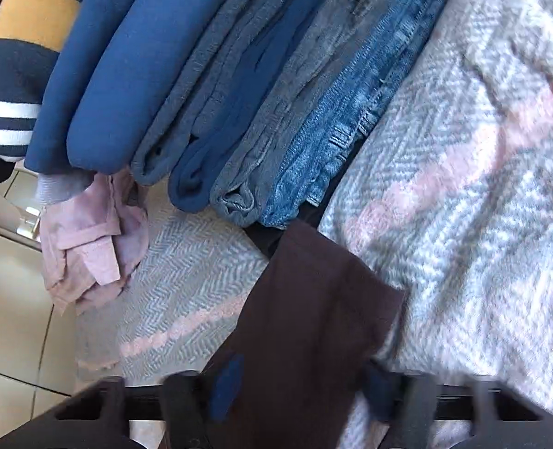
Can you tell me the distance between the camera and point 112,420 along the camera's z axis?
63 mm

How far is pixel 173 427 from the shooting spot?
64mm

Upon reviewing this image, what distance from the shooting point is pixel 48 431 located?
0.172 ft

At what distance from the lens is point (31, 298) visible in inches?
72.13

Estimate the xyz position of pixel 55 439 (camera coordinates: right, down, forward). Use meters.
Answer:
(-0.047, 0.042, 0.050)

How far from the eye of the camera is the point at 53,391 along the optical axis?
1655 mm

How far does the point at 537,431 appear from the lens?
0.047 meters

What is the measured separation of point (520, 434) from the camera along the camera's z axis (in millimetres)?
48

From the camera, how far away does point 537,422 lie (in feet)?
0.165

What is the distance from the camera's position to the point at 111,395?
7.4 cm
